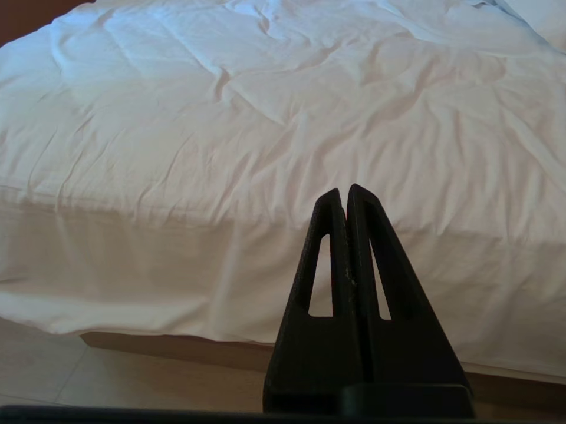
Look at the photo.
Is pixel (97, 282) less than 80 centimeters out from the lens?
Yes
Find the depth of the tan floor at (9, 354). No need to be exact.
95 centimeters
Pixel (89, 74) is how far from the camera? No need to be exact.
67 centimeters
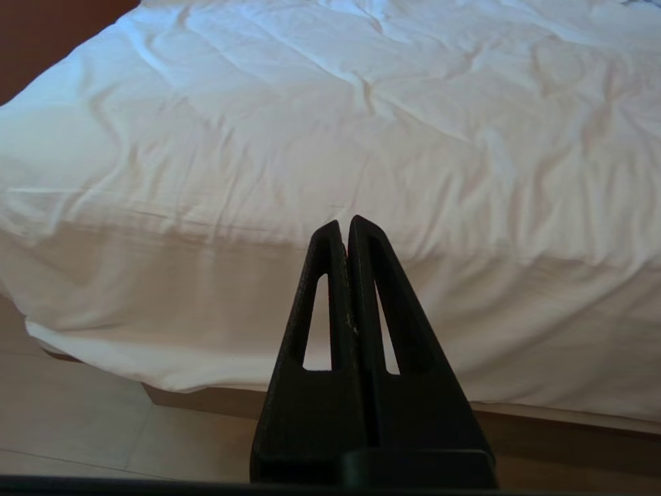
Is the bed at (346, 125) less than 80 centimeters out from the lens?
Yes
Find the depth of pixel (106, 249). No need to be exact.
51 centimeters
Pixel (119, 236) is how far from the camera? No need to be exact.
49 centimeters
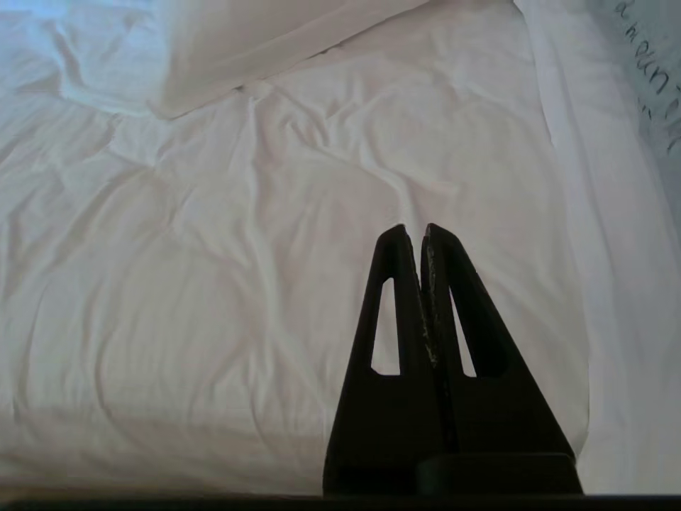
Is the rumpled white duvet at (214, 270) less than 80 centimeters out from the lens?
Yes
Find the depth of pixel (260, 57). No need to be exact.
68 centimeters
Pixel (48, 226) is how far from the camera? No need to be exact.
58 centimeters
